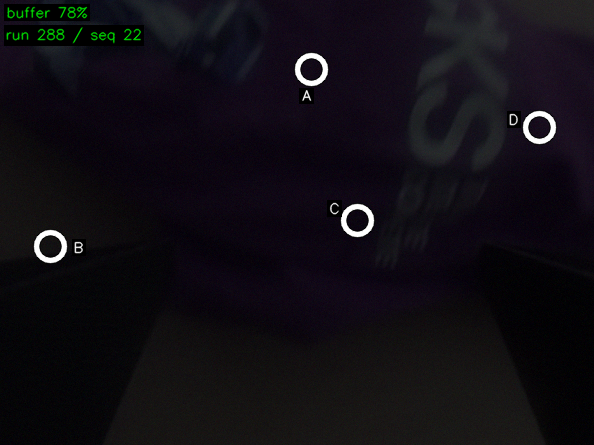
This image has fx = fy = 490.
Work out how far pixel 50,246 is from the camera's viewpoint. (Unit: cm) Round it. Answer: 24 cm
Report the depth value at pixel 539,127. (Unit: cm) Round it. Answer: 13 cm
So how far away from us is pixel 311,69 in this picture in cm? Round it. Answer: 14 cm
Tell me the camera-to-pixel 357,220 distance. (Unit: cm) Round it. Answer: 15 cm
